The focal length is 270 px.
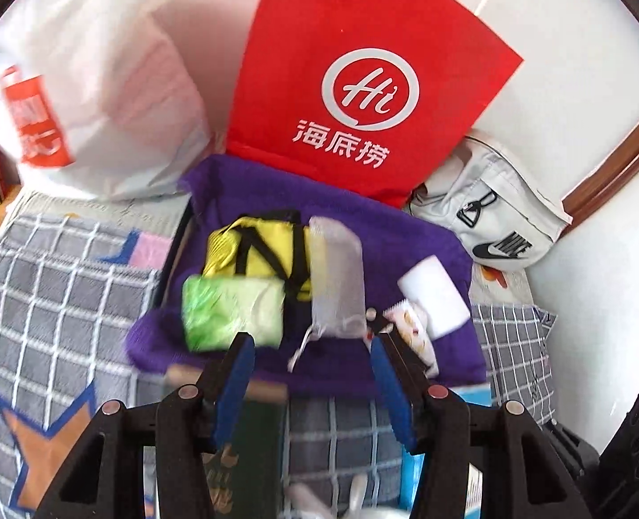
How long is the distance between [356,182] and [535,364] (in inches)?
18.25

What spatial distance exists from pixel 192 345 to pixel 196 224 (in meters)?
0.11

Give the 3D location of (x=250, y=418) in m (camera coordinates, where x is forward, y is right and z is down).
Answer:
(0.139, -0.041, 0.094)

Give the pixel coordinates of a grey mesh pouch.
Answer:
(337, 272)

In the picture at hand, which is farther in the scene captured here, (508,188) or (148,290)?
(508,188)

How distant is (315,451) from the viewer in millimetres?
191

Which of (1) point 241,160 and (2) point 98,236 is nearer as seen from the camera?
(2) point 98,236

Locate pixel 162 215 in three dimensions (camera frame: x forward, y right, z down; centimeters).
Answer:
(24.1, -15.7, -4.6)

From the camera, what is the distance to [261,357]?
210 mm

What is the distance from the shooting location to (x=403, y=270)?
31.9 cm

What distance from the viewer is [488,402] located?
0.695 ft

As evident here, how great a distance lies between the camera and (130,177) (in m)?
0.20

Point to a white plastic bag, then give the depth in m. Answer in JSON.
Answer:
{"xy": [108, 93], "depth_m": 0.110}

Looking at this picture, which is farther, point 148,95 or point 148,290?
point 148,290

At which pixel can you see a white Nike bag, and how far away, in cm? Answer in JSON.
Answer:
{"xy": [495, 223], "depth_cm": 32.8}

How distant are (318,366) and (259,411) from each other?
91 millimetres

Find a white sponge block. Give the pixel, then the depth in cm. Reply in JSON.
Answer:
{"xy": [435, 296], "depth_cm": 26.8}

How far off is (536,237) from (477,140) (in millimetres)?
219

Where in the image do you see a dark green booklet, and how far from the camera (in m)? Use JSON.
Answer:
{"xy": [246, 458], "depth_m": 0.124}

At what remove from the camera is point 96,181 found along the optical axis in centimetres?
17.7

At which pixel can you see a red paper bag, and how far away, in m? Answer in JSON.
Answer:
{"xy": [361, 85], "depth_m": 0.197}

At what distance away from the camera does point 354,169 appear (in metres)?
0.28

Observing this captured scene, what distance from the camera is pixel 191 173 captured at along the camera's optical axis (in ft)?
0.75
